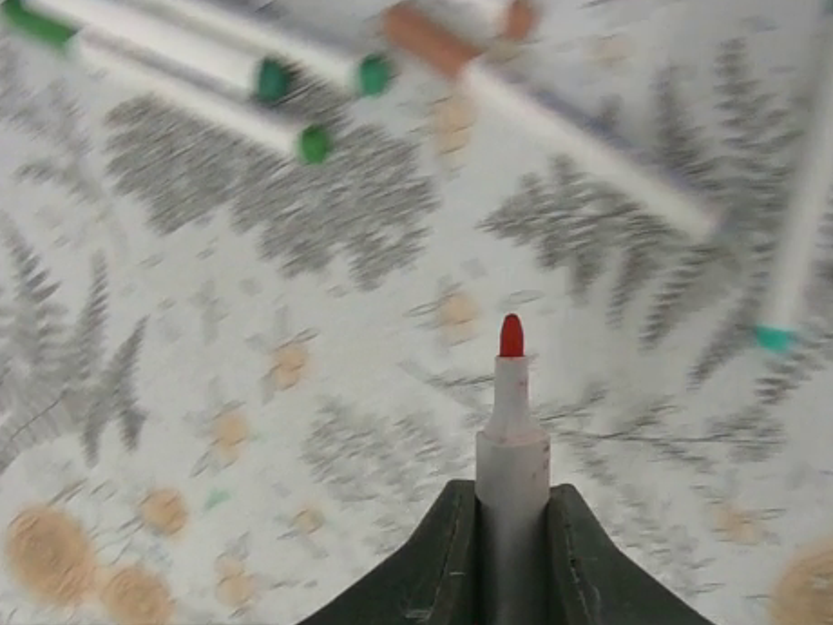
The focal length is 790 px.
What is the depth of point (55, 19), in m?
0.26
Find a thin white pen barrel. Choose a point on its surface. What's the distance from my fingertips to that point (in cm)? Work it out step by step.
Where the fingertips would meet: at (513, 502), depth ≈ 14.9 cm
Thin white pen barrel: at (603, 153), depth ≈ 22.9 cm
Ahead = object depth - fingertip depth = 22.9 - 14.9 = 8.0 cm
Right of the fingertips ≈ 2.6 cm
Down from the fingertips ≈ -9.2 cm
Total distance = √(ahead² + right² + down²) = √(8.0² + 2.6² + (-9.2)²) = 12.5 cm
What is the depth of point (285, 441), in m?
0.27
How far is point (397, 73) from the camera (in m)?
0.24
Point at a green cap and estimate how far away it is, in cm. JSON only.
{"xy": [373, 71], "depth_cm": 23.8}
